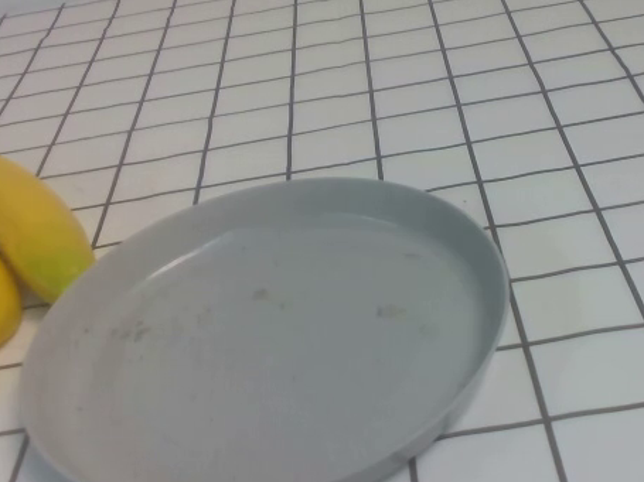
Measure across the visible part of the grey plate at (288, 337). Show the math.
Real size ≈ 18.5 cm
Edges: (35, 445), (499, 259)
Size in pixels = √((499 - 35)² + (445 - 259)²) = 500 px
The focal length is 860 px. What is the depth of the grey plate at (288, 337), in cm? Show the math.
Depth = focal length · real size / size in pixels = 860 · 18.5 / 500 = 31.8 cm
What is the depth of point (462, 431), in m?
0.303
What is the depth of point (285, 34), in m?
0.599
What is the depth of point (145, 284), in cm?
38.8
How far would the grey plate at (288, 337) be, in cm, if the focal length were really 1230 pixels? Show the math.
Depth = focal length · real size / size in pixels = 1230 · 18.5 / 500 = 45.5 cm
